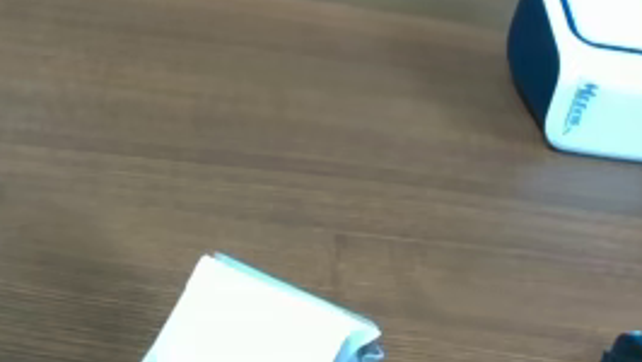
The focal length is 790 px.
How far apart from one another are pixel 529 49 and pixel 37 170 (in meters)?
0.325

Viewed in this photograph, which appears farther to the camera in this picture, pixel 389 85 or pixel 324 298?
pixel 389 85

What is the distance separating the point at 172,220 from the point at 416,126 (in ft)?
0.605

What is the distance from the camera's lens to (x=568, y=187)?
1.573 ft

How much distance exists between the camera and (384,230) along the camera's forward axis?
1.346 feet

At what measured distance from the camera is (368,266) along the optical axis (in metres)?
0.385

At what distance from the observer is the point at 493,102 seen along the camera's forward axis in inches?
21.42

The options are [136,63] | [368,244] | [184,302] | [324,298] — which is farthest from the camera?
[136,63]

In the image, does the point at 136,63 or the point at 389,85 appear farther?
the point at 389,85

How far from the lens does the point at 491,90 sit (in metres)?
0.557

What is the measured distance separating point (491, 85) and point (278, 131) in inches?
7.04

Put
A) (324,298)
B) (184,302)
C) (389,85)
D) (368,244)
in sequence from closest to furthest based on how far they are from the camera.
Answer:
(184,302) < (324,298) < (368,244) < (389,85)

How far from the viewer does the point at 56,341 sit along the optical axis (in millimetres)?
306

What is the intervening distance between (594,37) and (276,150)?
207mm

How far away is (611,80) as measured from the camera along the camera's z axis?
0.484 m

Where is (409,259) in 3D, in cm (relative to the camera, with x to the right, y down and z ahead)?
(4.1, 3.7, 39.7)

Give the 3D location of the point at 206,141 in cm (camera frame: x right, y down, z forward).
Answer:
(-6.5, -2.3, 43.8)

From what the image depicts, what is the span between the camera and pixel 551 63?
19.69 inches

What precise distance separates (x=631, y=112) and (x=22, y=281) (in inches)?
14.24

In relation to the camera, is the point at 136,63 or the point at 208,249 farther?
the point at 136,63

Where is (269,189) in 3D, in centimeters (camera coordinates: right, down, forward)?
(-2.9, 0.4, 41.6)

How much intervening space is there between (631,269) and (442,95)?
16.4 centimetres

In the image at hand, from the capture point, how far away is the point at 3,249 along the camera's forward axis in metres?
0.337
